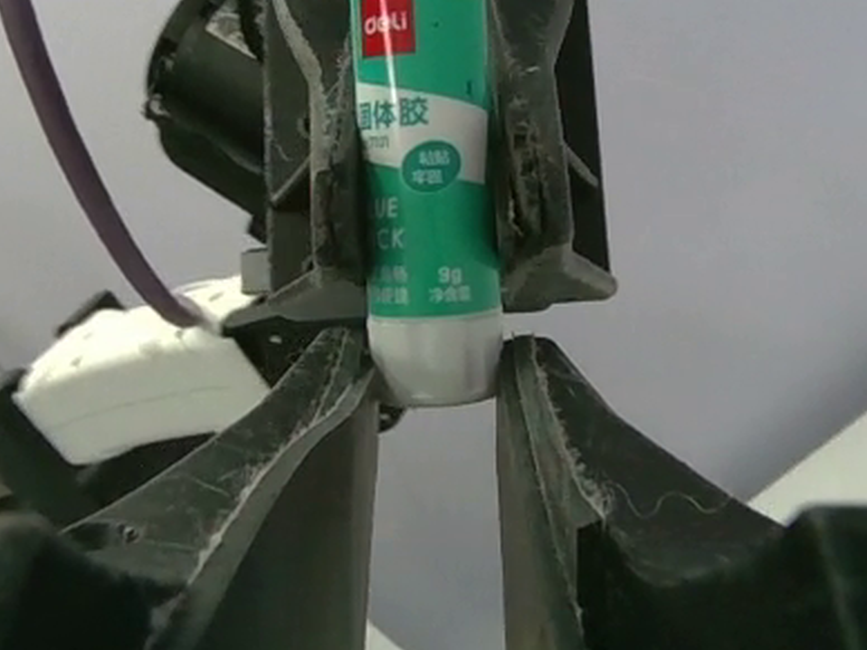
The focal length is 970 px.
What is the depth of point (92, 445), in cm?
46.2
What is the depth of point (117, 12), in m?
0.752
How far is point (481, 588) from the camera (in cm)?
88.9
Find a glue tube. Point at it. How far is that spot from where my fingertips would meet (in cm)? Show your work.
Where the fingertips would meet: pixel (437, 352), depth: about 14.9 cm
Glue tube: pixel (421, 54), depth: about 12.8 cm
Forward = object depth - fingertip depth = 12.8 - 14.9 = -2.1 cm
Right of the fingertips: about -0.2 cm
Down from the fingertips: about -4.2 cm
Straight-line distance = sqrt(forward^2 + right^2 + down^2) = sqrt((-2.1)^2 + (-0.2)^2 + (-4.2)^2) = 4.7 cm
